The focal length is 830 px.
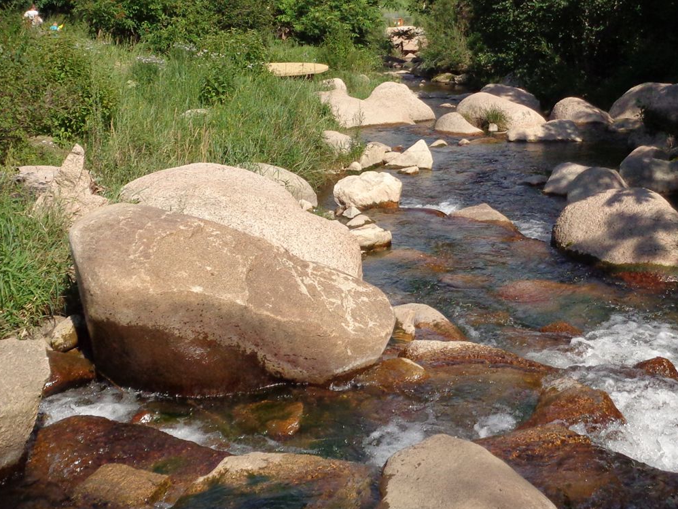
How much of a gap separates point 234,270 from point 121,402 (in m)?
1.33

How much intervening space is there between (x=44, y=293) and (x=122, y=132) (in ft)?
14.3

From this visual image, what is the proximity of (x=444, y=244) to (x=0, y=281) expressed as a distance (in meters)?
5.76

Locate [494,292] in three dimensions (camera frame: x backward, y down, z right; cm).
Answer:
(-942, 42, 177)

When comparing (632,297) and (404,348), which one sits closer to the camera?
(404,348)

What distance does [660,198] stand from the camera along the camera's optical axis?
10.9 metres

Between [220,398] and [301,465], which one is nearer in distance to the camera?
[301,465]

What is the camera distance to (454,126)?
20794 millimetres

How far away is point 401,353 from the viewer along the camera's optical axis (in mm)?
7586

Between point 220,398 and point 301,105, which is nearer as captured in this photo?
point 220,398

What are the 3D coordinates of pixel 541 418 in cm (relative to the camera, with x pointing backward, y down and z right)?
(-646, 125, 157)

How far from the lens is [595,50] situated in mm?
24895

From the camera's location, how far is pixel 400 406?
266 inches

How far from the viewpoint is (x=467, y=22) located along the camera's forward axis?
3281 cm

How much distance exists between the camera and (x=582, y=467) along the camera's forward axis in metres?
5.84

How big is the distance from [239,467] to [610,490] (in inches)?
96.9

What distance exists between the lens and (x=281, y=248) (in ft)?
24.2

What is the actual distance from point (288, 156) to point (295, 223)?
218 inches

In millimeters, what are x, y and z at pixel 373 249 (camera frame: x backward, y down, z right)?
(-10955, -75, 472)

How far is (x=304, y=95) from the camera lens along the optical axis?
53.7 ft

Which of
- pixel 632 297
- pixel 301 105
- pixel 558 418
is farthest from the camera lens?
pixel 301 105

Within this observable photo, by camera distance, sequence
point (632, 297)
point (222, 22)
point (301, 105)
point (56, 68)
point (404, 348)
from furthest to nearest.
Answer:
point (222, 22)
point (301, 105)
point (56, 68)
point (632, 297)
point (404, 348)

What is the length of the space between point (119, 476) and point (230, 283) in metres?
1.72
